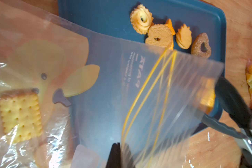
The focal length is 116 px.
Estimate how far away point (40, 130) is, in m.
0.134
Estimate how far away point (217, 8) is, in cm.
27.8
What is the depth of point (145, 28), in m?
0.184
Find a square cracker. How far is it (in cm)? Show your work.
Position in the image: (20, 116)
Edges: (17, 94), (25, 140)
Size in the image = √((25 − 17)² + (140 − 94)²) = 47 px
Real size ≈ 4.9 cm
Distance from the camera = focal length × real size / size in the image = 116 × 4.9 / 47 = 12.1 cm
